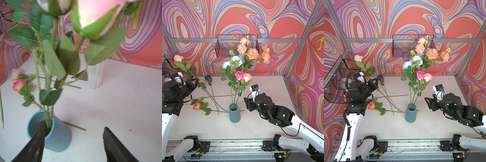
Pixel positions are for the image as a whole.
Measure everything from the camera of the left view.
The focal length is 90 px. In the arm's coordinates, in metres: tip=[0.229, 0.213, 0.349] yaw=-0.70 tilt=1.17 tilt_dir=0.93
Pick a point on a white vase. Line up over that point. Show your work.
White vase: pixel (95, 76)
Spot straight below the gripper: (84, 155)
Gap right in the picture: about 0.076 m
Gap up in the picture: about 0.281 m
Picture right, in the arm's axes = (cos(yaw), sin(yaw)) = (cos(-0.70), sin(-0.70)) = (0.765, -0.644)
Picture up, in the arm's axes = (-sin(yaw), cos(yaw)) = (0.644, 0.765)
Move = gap right * picture right + gap up * picture up = 0.076 * (0.765, -0.644) + 0.281 * (0.644, 0.765) = (0.239, 0.166) m
Target = tip + move = (0.229, 0.213) + (0.239, 0.166) = (0.468, 0.379) m
Distance to move = sqrt(0.239^2 + 0.166^2) = 0.291 m
Lined up to begin with (within 0.02 m)? 0.291 >= 0.02, so no
